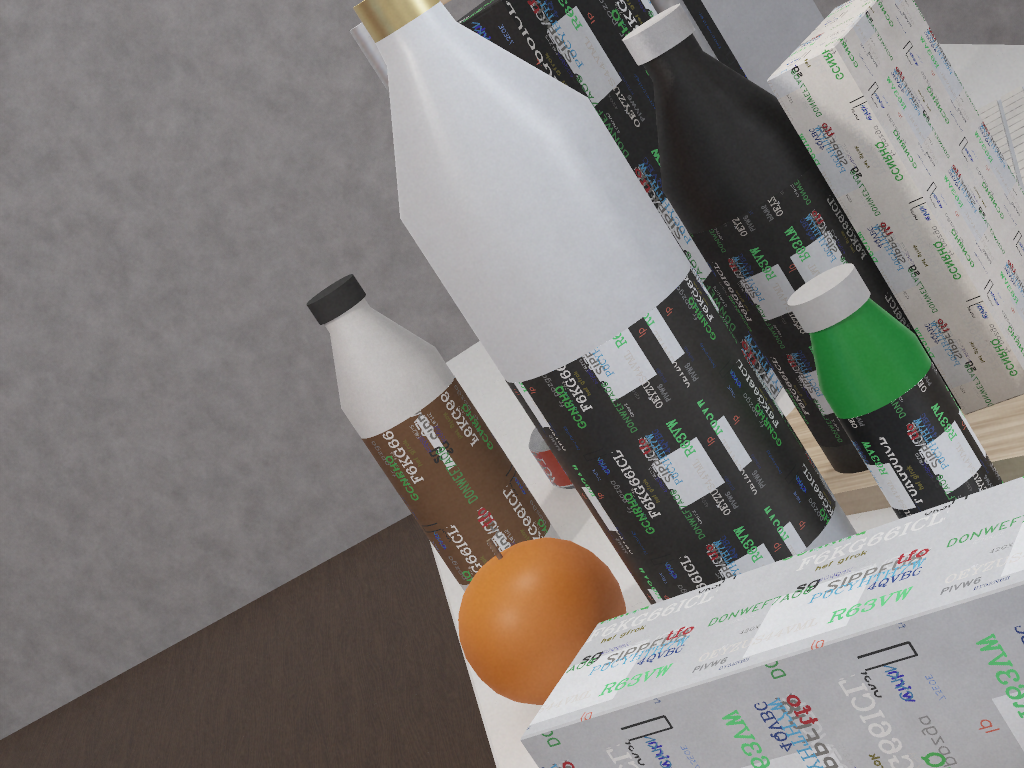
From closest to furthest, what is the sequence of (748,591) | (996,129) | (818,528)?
1. (748,591)
2. (818,528)
3. (996,129)

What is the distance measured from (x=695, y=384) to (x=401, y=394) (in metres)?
0.315

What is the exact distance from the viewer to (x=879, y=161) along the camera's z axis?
33.80 inches

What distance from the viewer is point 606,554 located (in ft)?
3.467

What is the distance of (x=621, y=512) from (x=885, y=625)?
0.186m

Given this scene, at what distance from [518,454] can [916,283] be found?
50.6 centimetres

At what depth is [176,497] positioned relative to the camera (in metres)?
4.694

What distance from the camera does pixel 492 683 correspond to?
891 mm

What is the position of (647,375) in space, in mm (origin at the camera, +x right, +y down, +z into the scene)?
(52, -3, 767)

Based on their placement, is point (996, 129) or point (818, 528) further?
point (996, 129)

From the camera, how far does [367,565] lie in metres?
4.442

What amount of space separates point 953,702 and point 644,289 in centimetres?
21.4

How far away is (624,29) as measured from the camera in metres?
1.143

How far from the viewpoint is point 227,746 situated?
3853 mm

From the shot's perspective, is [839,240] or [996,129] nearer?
[839,240]

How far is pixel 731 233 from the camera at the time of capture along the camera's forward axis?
2.892ft

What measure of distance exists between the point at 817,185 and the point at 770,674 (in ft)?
0.980

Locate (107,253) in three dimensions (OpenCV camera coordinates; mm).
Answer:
(-914, -295, 4518)

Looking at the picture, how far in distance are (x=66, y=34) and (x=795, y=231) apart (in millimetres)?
3722

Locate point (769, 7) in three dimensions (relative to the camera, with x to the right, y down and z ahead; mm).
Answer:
(284, -415, 2206)

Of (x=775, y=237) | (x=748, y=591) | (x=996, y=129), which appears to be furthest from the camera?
(x=996, y=129)

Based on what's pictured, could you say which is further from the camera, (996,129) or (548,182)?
(996,129)

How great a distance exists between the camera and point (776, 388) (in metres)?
1.131
